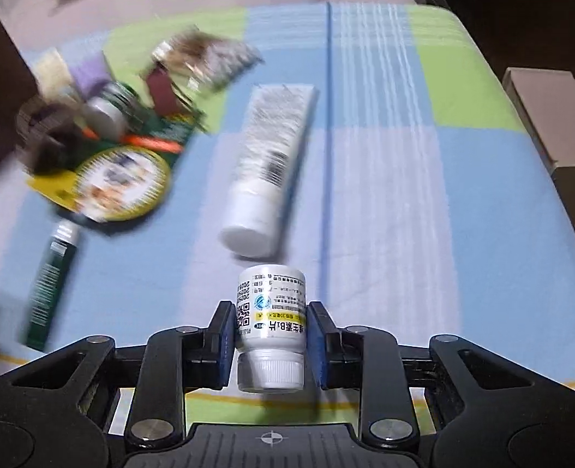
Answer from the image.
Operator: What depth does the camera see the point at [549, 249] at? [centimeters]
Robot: 20.5
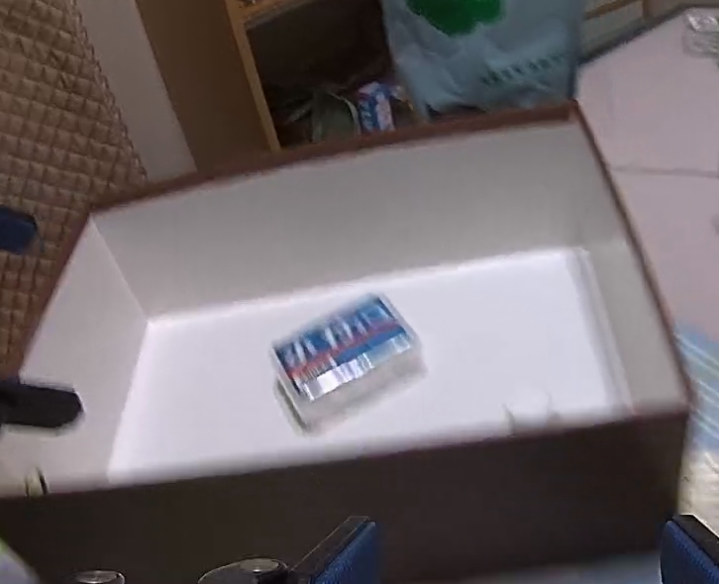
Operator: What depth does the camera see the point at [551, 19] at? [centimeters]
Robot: 42.4
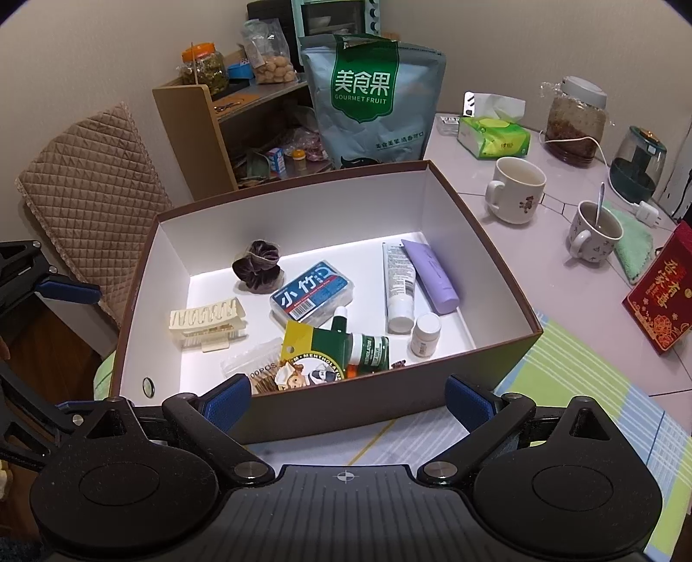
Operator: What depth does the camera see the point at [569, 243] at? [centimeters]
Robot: 42.7
